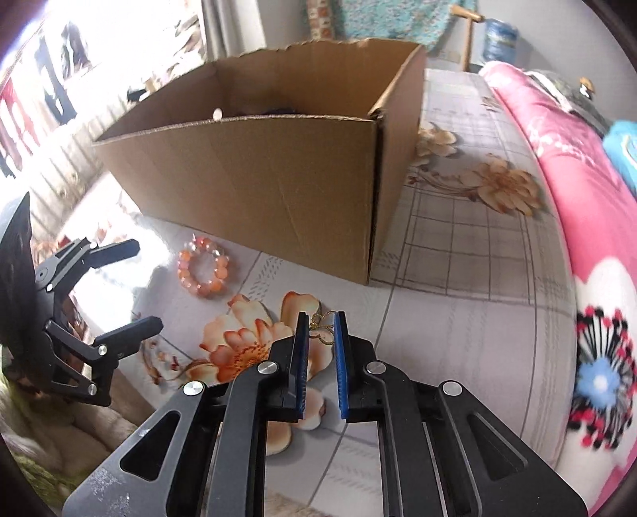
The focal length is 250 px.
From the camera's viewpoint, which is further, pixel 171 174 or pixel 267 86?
pixel 267 86

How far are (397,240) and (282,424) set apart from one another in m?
0.14

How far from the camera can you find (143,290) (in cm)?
17.3

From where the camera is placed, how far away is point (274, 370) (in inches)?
2.81

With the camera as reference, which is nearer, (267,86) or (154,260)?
(154,260)

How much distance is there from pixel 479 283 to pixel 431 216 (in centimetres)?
6.4

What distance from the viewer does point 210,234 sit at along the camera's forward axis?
0.625 feet

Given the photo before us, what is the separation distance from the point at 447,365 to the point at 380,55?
27.4 centimetres

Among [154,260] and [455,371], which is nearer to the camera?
[455,371]

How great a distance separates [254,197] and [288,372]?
82 mm

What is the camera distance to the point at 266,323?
0.482ft

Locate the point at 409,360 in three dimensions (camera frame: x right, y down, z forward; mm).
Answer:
(46, 54, 121)

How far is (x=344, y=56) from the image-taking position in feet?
0.63

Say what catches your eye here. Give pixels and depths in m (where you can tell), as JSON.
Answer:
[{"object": "pink floral blanket", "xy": [589, 222]}, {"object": "cardboard box", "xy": [259, 178], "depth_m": 0.099}]

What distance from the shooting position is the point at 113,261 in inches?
6.17

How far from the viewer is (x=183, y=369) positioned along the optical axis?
134 millimetres

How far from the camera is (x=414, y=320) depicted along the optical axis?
132 mm

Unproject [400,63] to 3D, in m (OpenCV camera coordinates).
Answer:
(0.076, -0.201, 0.177)
